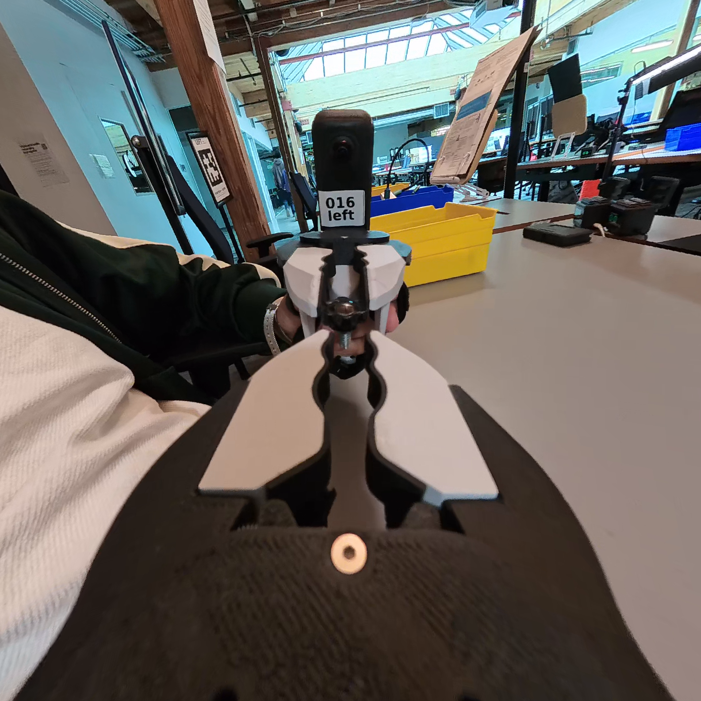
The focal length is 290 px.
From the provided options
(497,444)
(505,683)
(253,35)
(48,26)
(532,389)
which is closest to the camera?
(505,683)

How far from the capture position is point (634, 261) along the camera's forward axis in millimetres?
465

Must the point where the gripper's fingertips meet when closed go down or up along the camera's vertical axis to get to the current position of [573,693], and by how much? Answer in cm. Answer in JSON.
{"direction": "down", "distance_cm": 5.1}

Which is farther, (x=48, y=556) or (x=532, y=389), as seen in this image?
(x=532, y=389)

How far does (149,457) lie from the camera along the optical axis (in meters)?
0.208

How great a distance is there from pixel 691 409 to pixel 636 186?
2418mm

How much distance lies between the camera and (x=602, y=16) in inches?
189.91

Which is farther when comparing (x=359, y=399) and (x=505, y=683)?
(x=359, y=399)

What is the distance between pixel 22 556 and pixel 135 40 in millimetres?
6140

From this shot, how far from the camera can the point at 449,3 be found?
454.0 centimetres

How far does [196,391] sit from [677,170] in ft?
8.186

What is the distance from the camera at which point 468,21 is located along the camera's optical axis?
4.989 metres

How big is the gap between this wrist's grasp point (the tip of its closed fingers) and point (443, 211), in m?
0.625

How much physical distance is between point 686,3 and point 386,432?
8.488m

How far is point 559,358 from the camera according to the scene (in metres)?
0.300

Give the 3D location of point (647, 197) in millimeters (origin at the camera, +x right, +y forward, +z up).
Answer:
(579, 574, 299)

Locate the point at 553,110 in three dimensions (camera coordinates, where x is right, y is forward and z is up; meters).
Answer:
(1.541, 2.234, 1.821)

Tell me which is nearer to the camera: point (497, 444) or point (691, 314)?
point (497, 444)

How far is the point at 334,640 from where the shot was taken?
0.041 m

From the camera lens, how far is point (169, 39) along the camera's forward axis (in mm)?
1350

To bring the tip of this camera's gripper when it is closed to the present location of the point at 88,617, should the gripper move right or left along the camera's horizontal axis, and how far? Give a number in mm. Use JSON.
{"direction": "left", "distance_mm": 40}

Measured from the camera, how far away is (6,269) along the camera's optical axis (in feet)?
0.838

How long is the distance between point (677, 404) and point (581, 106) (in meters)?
2.794

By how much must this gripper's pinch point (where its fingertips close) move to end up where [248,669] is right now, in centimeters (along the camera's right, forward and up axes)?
(-1.3, -10.7, -4.9)

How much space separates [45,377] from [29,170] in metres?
4.297

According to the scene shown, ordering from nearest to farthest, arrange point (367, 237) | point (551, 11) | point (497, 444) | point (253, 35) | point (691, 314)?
1. point (497, 444)
2. point (367, 237)
3. point (691, 314)
4. point (253, 35)
5. point (551, 11)

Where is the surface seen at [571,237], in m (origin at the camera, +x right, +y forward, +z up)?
(0.424, 0.564, 0.217)
